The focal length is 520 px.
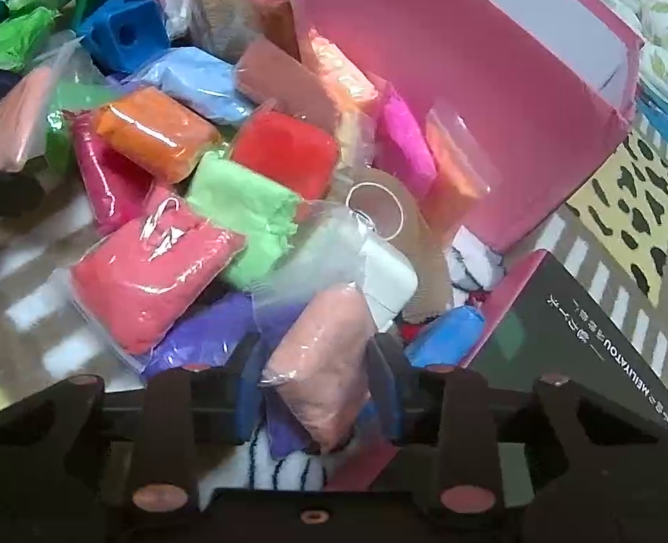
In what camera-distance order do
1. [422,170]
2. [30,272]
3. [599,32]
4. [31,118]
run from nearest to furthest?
[31,118] < [30,272] < [422,170] < [599,32]

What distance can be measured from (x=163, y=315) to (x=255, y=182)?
0.06m

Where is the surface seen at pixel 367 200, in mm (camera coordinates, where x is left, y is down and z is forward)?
(-15, -30, 223)

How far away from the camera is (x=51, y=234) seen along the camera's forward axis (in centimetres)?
18.1

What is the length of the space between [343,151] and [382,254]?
0.182ft

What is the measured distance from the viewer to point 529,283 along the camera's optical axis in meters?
0.23

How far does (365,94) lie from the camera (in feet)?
0.81

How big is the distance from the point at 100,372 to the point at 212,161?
86mm

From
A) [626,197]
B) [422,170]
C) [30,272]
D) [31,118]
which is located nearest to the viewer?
[31,118]

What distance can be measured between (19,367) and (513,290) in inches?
8.12

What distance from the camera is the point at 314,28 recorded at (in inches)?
9.84

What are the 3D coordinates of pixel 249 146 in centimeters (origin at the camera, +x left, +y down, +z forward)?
(3.2, -4.8, 19.3)

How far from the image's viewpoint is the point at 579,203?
34.7cm

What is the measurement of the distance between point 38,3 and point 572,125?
10.27 inches

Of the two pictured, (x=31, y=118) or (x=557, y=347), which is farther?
(x=557, y=347)

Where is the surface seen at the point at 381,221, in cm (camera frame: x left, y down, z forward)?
(-2.0, -2.1, 22.3)

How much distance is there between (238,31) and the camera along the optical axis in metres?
0.22

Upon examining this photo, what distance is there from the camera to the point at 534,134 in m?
0.22

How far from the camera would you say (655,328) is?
31.5 cm

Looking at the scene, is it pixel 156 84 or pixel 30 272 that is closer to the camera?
pixel 30 272

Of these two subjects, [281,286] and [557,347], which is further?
[557,347]

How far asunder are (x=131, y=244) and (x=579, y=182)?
199 mm

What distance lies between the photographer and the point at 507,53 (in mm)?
208
